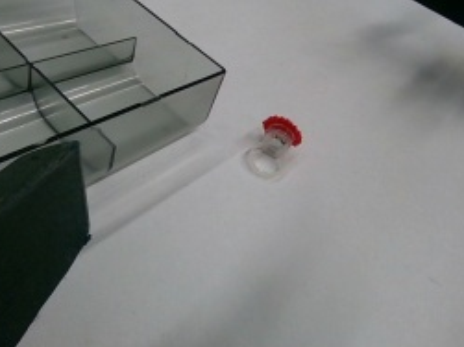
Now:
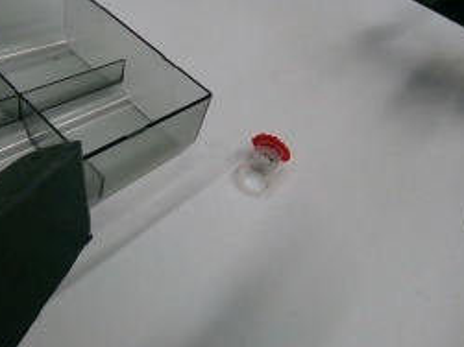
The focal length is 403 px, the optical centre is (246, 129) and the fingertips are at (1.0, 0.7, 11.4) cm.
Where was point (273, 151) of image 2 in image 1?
[285, 134]
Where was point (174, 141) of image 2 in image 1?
[184, 121]
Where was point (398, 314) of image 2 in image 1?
[412, 300]
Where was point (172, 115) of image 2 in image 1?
[186, 87]
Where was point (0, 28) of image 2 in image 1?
[10, 6]
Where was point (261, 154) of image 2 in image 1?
[272, 136]
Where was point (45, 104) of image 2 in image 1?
[54, 78]
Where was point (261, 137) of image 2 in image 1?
[273, 119]
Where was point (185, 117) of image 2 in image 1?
[198, 92]
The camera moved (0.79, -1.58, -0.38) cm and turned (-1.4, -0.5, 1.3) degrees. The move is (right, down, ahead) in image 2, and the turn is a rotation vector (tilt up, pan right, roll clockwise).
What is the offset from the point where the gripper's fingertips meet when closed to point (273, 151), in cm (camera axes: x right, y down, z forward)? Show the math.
In image 1: (285, 134)
Lens distortion: small
With the camera's turn undone = (285, 134) rotated by (1.4, 0.5, -1.3) degrees = (289, 123)
Parallax in y = 123 − 151 = -28 px
Pixels from centre = 123 − 129 = -6 px
Depth = (focal length × move down − pixels from centre × move ahead) ÷ parallax = (403 × (-1.58) − (-6) × (-0.38)) ÷ (-28) = (-636.74 − 2.28) ÷ (-28) = -639.02 ÷ (-28) = 22.8 cm
Right of the camera = (x − centre x) × depth ÷ focal length = (273 − 246) × 22.8 ÷ 403 = 1.5 cm
Down from the camera = (y − centre y) × depth ÷ focal length = (151 − 129) × 22.8 ÷ 403 = 1.2 cm
From the fingertips = (right, down, depth) − fingertips = (1.5, 1.2, 22.8) − (1.0, 0.7, 11.4) = (0.5, 0.5, 11.4) cm
If I closed now, would that point be between the fingertips? no
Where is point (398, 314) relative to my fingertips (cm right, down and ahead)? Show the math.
In image 1: (412, 300)
Lens distortion: small
With the camera's turn undone = (412, 300) rotated by (1.4, 0.5, -1.3) degrees = (418, 285)
Parallax in y = 285 − 314 = -29 px
Pixels from centre = 285 − 129 = 156 px
Depth = (focal length × move down − pixels from centre × move ahead) ÷ parallax = (403 × (-1.58) − 156 × (-0.38)) ÷ (-29) = (-636.74 − (-59.28)) ÷ (-29) = -577.46 ÷ (-29) = 19.9 cm
Right of the camera = (x − centre x) × depth ÷ focal length = (398 − 246) × 19.9 ÷ 403 = 7.5 cm
Down from the camera = (y − centre y) × depth ÷ focal length = (314 − 129) × 19.9 ÷ 403 = 9.1 cm
From the fingertips = (right, down, depth) − fingertips = (7.5, 9.1, 19.9) − (1.0, 0.7, 11.4) = (6.5, 8.4, 8.5) cm
If I closed now, would that point be between the fingertips? no
